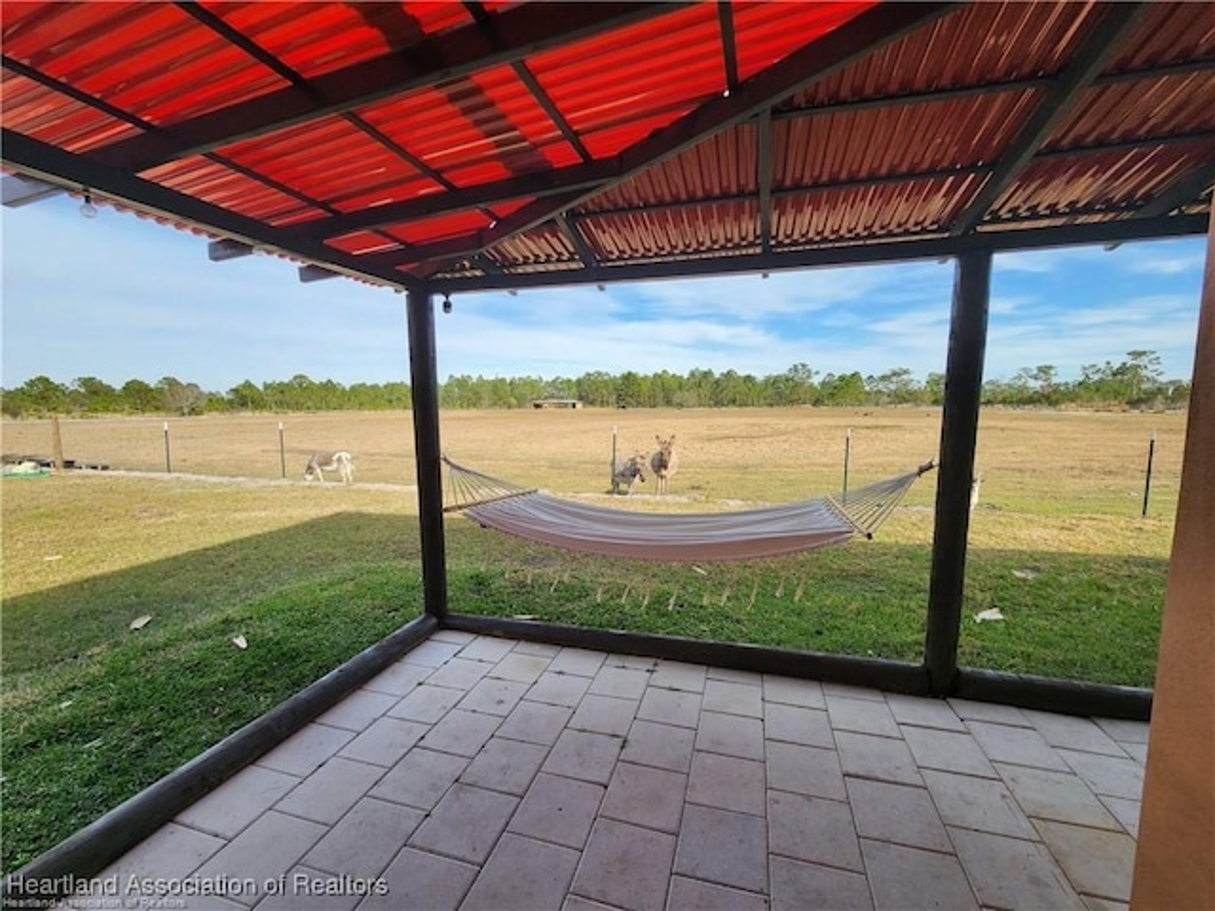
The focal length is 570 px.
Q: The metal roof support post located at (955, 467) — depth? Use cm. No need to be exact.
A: About 341 centimetres
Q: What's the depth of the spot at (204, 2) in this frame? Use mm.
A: About 1748 millimetres
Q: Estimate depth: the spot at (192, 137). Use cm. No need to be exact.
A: About 219 centimetres
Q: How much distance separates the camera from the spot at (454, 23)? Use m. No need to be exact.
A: About 1.86 metres
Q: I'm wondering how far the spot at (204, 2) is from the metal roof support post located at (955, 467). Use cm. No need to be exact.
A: About 398 centimetres
